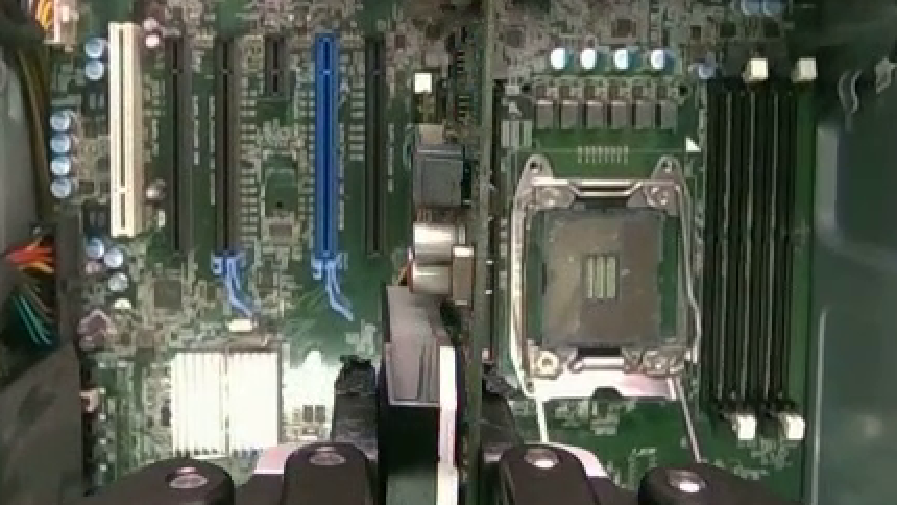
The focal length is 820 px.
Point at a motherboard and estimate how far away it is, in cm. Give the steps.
Pixel: (272, 134)
Edges: (53, 181), (806, 188)
Size in pixels = sqrt((806 - 53)^2 + (188 - 181)^2) = 753 px
Physical size: about 31.4 cm
Depth = focal length * physical size / size in pixels = 820 * 31.4 / 753 = 34.2 cm
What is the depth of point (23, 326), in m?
0.307
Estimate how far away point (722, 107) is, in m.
0.341
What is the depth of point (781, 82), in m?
0.337
